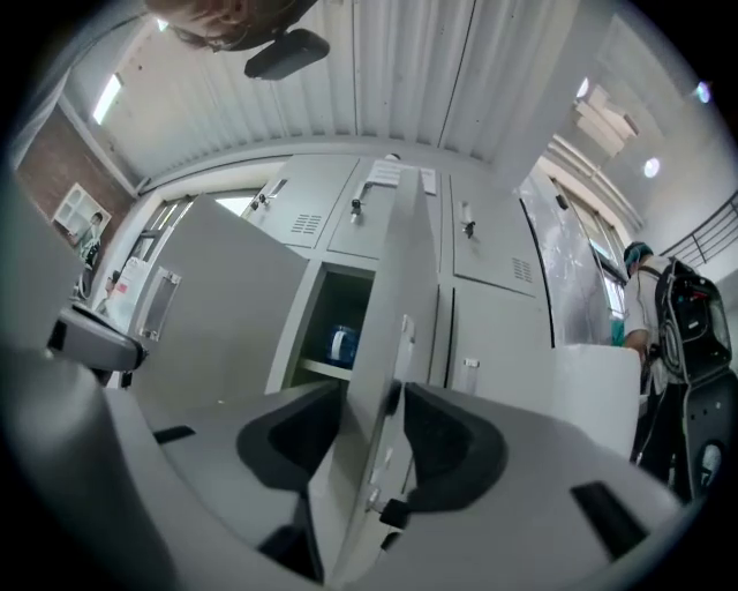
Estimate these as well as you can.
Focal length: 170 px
Could you tell me how far apart the point at (521, 248) and the point at (331, 140) really are in cm? Tell me briefly. Around 169.7 cm, point to point.
what is distance of the point at (331, 140) to the camera
[cm] Tell me briefly. Roughly 122.6 cm.
Between the point at (467, 215) and the point at (285, 251), which is further from where the shot was taken? Tell me briefly. The point at (467, 215) is the farther one.
What's the straight distance from the point at (511, 292) over to the point at (285, 251) in cm? Tell me briefly. I'd say 51.4 cm.
Which one is more in the foreground, the point at (375, 227) or the point at (278, 147)? Tell me briefly. I'd say the point at (375, 227).
Between the point at (375, 227) and the point at (467, 215), what's the distance in cm? Tell me briefly. Somewhere around 26.7 cm.
